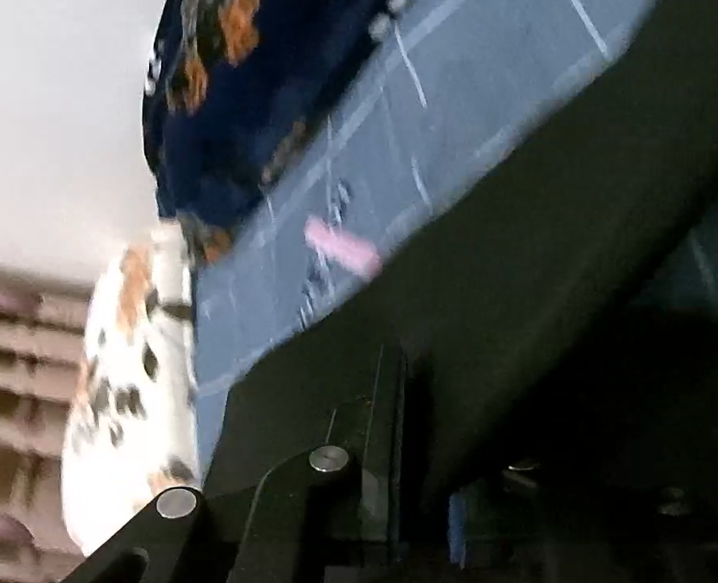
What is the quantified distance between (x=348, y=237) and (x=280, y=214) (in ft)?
0.527

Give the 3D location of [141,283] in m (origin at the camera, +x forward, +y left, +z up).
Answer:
(0.820, 0.386, 0.005)

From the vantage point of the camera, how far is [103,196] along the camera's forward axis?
32.45 inches

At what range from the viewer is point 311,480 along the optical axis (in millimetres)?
79

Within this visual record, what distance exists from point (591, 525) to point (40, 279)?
1.271 m

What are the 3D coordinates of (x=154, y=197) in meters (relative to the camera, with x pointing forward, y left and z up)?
(0.838, 0.376, 0.160)

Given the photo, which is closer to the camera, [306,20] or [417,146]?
[417,146]

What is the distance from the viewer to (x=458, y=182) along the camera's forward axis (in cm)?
23.6

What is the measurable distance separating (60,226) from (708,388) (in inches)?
42.79

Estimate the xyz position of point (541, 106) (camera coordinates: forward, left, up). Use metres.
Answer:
(0.188, -0.076, 0.077)

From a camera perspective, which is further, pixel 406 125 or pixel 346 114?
pixel 346 114

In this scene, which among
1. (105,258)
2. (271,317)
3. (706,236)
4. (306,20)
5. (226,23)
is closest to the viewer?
(706,236)

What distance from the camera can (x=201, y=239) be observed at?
63.3 centimetres

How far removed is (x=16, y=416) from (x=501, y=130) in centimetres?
114.0

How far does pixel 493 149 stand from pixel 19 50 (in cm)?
67.3

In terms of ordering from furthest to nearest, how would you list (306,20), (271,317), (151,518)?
1. (271,317)
2. (306,20)
3. (151,518)

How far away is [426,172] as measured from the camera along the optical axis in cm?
26.1

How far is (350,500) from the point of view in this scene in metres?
0.080

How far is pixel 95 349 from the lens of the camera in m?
0.892

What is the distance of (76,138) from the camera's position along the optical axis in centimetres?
68.2

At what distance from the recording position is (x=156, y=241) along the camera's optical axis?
81.7 cm

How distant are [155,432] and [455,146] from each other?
64.9cm

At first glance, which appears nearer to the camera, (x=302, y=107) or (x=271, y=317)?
(x=302, y=107)
